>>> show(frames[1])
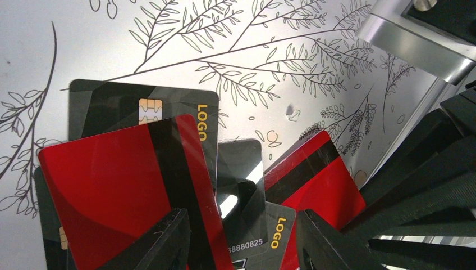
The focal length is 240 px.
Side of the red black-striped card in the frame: left.
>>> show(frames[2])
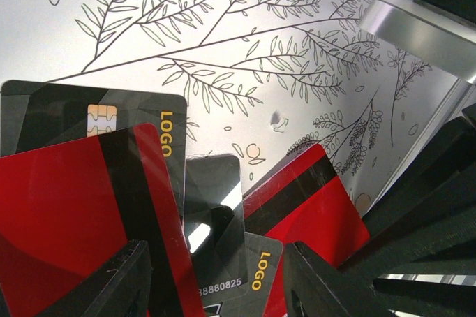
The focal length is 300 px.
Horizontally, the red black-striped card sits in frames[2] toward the left.
